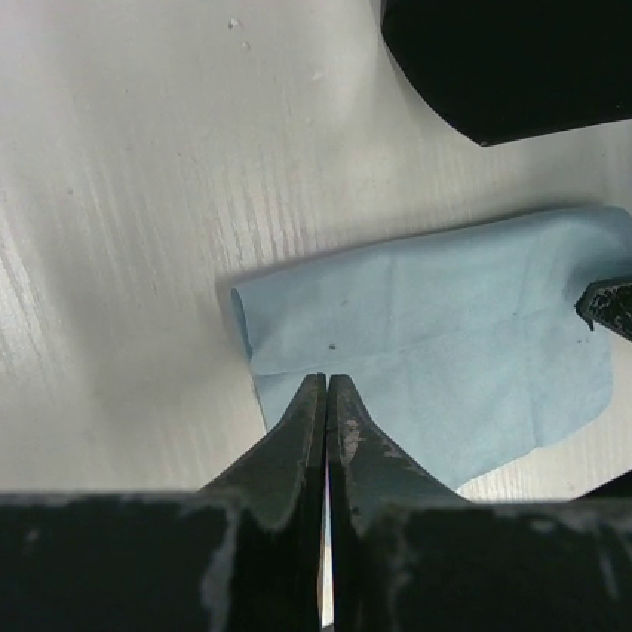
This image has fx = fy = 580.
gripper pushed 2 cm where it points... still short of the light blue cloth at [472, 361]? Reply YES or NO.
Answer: YES.
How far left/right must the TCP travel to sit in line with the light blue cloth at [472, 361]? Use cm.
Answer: I need to move sideways to line up with the light blue cloth at [472, 361], and the move is 5.0 cm to the right.
